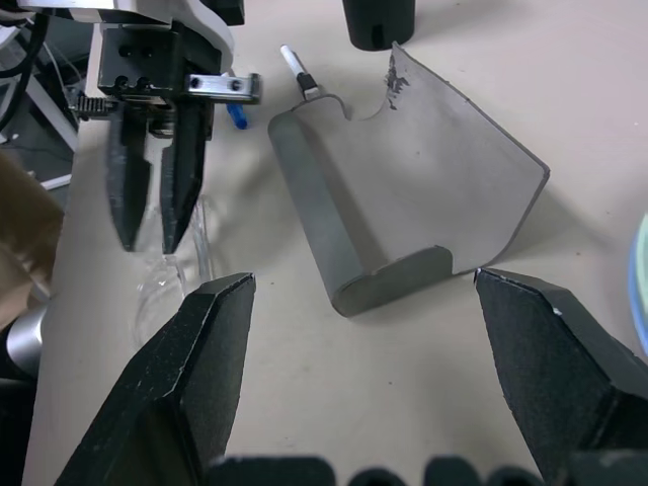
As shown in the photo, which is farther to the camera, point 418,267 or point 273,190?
point 273,190

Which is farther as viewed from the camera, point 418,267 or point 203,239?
point 203,239

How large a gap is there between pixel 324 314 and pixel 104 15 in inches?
6.45

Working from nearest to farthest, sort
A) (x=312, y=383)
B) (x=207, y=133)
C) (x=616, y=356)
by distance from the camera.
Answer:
(x=616, y=356) → (x=312, y=383) → (x=207, y=133)

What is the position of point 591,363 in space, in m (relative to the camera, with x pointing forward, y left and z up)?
(0.061, -0.043, -0.019)

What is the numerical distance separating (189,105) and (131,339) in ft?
0.384

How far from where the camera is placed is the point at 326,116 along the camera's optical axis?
270 millimetres

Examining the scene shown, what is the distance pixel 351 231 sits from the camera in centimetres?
20.9

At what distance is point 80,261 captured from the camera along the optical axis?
0.231 meters

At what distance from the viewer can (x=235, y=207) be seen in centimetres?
24.0

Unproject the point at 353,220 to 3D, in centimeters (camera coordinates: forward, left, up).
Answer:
(21.5, -1.9, 1.2)

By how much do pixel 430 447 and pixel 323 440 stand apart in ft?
0.130

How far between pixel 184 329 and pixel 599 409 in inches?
2.67

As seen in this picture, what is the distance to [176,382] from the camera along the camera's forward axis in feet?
0.197

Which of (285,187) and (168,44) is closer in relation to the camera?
(168,44)

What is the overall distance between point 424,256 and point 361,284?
2.9 centimetres

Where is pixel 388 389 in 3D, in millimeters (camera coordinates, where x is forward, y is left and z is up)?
(158, -27, -58)

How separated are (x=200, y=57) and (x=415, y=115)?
12.3 centimetres

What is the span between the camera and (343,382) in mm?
163

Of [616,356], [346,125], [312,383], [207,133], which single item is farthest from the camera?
[346,125]

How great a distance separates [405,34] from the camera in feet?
1.023

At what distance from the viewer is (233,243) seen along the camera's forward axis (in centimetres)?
22.3

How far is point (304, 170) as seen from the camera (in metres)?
0.219
